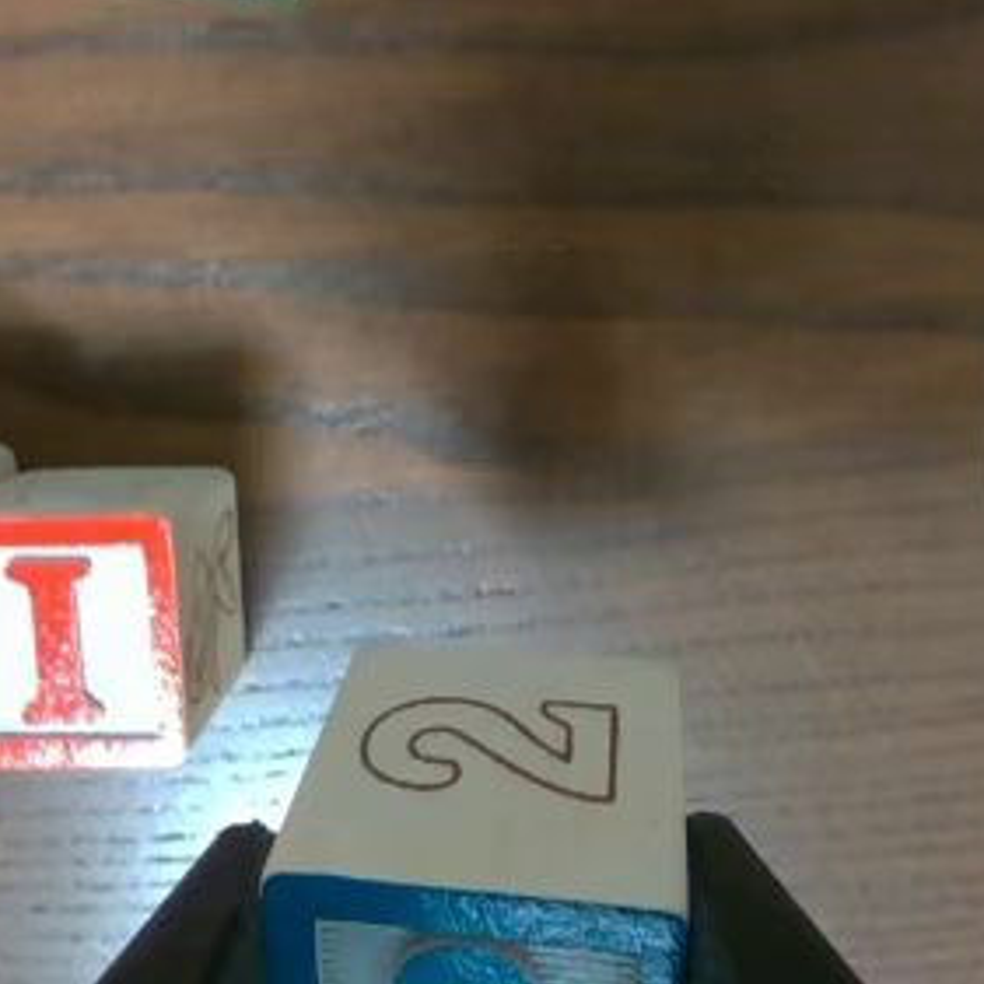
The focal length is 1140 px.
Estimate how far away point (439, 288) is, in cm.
14.9
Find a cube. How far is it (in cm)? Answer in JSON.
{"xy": [78, 562], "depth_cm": 12.6}
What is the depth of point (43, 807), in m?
0.165
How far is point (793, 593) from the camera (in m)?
0.154
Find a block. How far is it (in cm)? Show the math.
Pixel: (474, 887)
Edges: (264, 887), (684, 887)
Apparent size = 684 - 264 = 420 px
Actual size: about 2.9 cm
Depth = focal length * actual size / apparent size = 1140 * 2.9 / 420 = 7.9 cm
